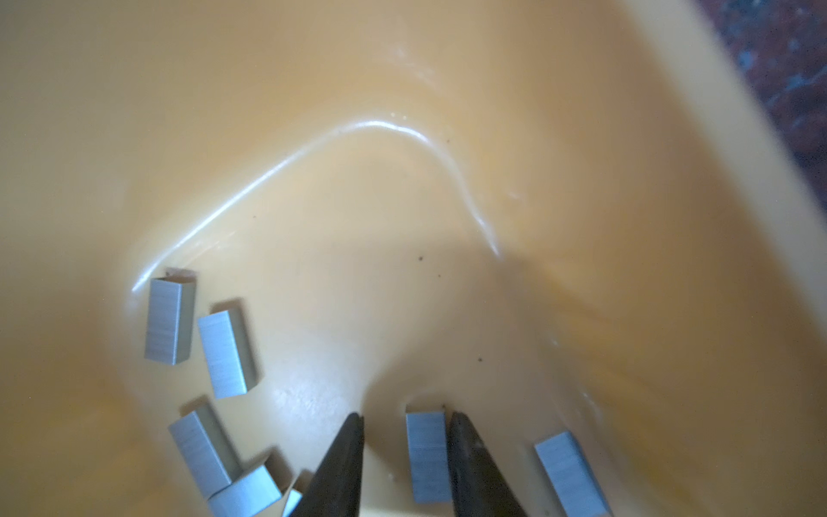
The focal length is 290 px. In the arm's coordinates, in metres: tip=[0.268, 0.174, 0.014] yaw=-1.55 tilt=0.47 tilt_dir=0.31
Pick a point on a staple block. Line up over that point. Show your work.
Staple block: at (427, 451)
Going straight down, the gripper lands at: (400, 420)
Offset right in the picture: about 0.009 m
Offset up in the picture: about -0.008 m
Picture right, in the arm's axes = (cos(yaw), sin(yaw)) = (cos(-1.55), sin(-1.55)) = (0.021, -1.000)
Picture up, in the arm's axes = (-sin(yaw), cos(yaw)) = (1.000, 0.021)
Move = offset right * picture right + offset up * picture up = 0.009 * (0.021, -1.000) + (-0.008) * (1.000, 0.021) = (-0.008, -0.009) m
Target = tip + move = (0.268, 0.174) + (-0.008, -0.009) = (0.260, 0.165) m
Length of the move = sqrt((-0.008)^2 + (-0.009)^2) = 0.012 m
Lined up before the move (within 0.02 m)? 0.012 < 0.02, so yes
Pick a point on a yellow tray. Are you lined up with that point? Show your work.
Yellow tray: at (403, 201)
Going straight down, the gripper lands at: (400, 420)
Offset right in the picture: about 0.000 m
Offset up in the picture: about 0.068 m
Picture right, in the arm's axes = (cos(yaw), sin(yaw)) = (cos(-1.55), sin(-1.55)) = (0.021, -1.000)
Picture up, in the arm's axes = (-sin(yaw), cos(yaw)) = (1.000, 0.021)
Move = offset right * picture right + offset up * picture up = 0.000 * (0.021, -1.000) + 0.068 * (1.000, 0.021) = (0.068, 0.001) m
Target = tip + move = (0.268, 0.174) + (0.068, 0.001) = (0.336, 0.175) m
Length of the move = sqrt(0.068^2 + 0.001^2) = 0.068 m
Lined up (within 0.02 m)? 0.068 >= 0.02, so no
